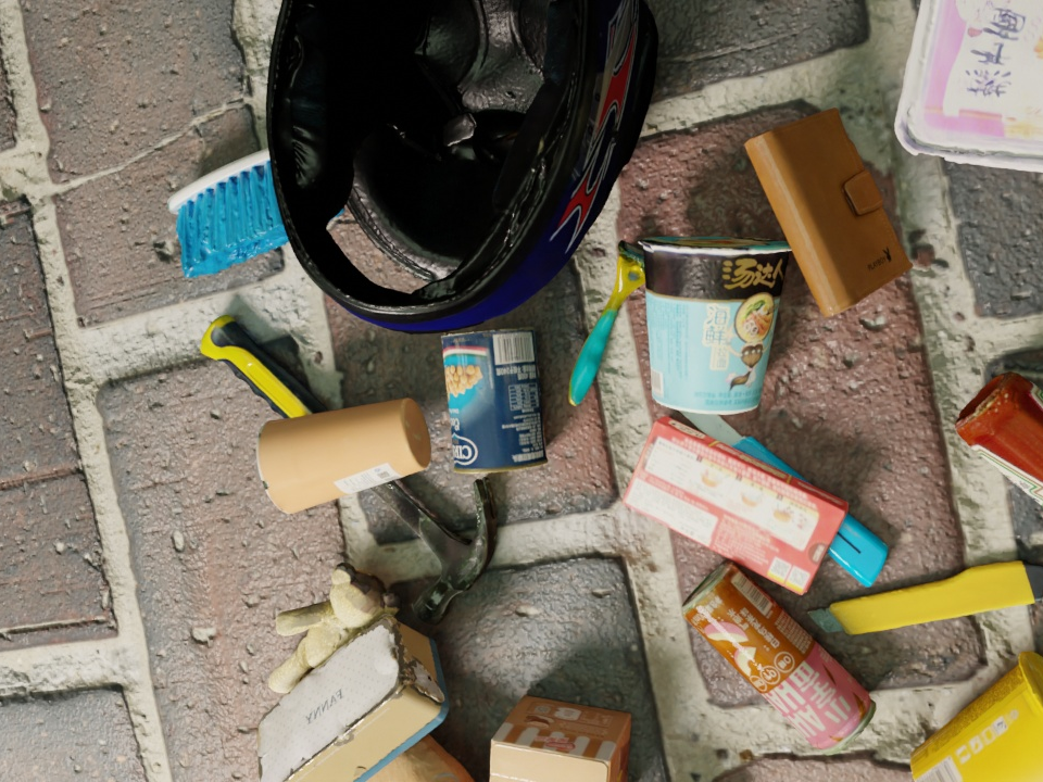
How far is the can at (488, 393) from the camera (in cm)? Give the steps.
Opposite edges: (486, 331), (500, 472)
True span parallel to the image plane ~ 11.2 cm
Span in the image = sqrt((500 - 486)**2 + (472 - 331)**2) = 142 px
Focal length ~ 1000 px
Distance from the camera = focal length * true span / span in the image = 1000 * 11.2 / 142 = 78.9 cm
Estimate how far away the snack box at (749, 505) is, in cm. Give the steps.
Opposite edges: (639, 457), (827, 551)
True span parallel to the image plane ~ 15.8 cm
Span in the image = sqrt((827 - 639)**2 + (551 - 457)**2) = 210 px
Distance from the camera = focal length * true span / span in the image = 1000 * 15.8 / 210 = 75.2 cm
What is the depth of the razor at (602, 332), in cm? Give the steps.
Opposite edges: (637, 245), (578, 404)
True span parallel to the image plane ~ 13.3 cm
Span in the image = sqrt((637 - 578)**2 + (404 - 245)**2) = 170 px
Distance from the camera = focal length * true span / span in the image = 1000 * 13.3 / 170 = 78.2 cm
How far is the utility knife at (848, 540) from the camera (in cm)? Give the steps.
Opposite edges: (681, 412), (878, 578)
True span parallel to the image plane ~ 19.5 cm
Span in the image = sqrt((878 - 681)**2 + (578 - 412)**2) = 258 px
Distance from the camera = focal length * true span / span in the image = 1000 * 19.5 / 258 = 75.6 cm
